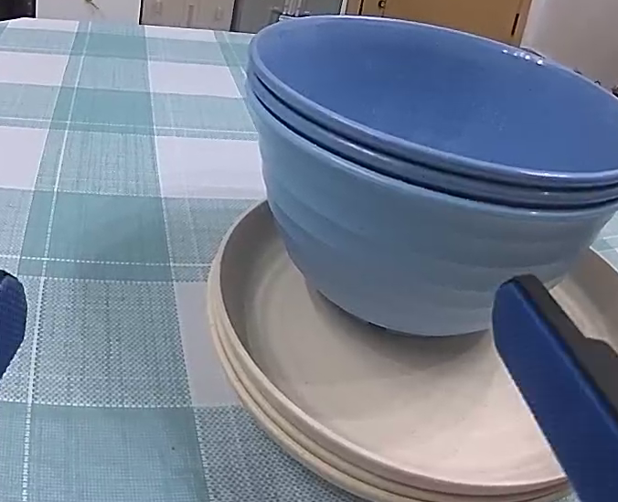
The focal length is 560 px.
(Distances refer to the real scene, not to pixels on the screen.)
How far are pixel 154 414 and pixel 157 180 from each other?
209mm

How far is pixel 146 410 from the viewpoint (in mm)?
250

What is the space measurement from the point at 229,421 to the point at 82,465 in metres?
0.071

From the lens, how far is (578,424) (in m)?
0.083

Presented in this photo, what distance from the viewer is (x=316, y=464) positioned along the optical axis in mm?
190

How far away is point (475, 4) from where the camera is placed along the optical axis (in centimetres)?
276.4

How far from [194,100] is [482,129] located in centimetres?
31.5

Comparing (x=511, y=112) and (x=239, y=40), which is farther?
(x=239, y=40)

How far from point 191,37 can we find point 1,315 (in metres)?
0.648

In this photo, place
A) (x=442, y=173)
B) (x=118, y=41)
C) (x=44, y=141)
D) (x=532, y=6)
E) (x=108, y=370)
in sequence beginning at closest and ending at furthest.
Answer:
1. (x=442, y=173)
2. (x=108, y=370)
3. (x=44, y=141)
4. (x=118, y=41)
5. (x=532, y=6)

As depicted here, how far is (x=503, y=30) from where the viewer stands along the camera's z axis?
2888 mm

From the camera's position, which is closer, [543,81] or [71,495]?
[71,495]

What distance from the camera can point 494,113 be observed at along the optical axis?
0.311 metres

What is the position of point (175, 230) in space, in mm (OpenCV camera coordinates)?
(-87, -12, 363)

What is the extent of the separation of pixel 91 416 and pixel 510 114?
273 millimetres

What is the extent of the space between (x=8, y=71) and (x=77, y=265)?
1.023ft

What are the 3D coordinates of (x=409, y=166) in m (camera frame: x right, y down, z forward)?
(0.031, -0.025, 0.173)

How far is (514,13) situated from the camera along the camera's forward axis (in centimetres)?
283.3

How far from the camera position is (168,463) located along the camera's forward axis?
9.06 inches

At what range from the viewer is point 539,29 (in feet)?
9.660

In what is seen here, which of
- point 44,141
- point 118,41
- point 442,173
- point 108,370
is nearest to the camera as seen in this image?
point 442,173

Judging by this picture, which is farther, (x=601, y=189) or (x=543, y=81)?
(x=543, y=81)

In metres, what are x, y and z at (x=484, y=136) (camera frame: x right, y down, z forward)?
(0.103, -0.063, 0.314)
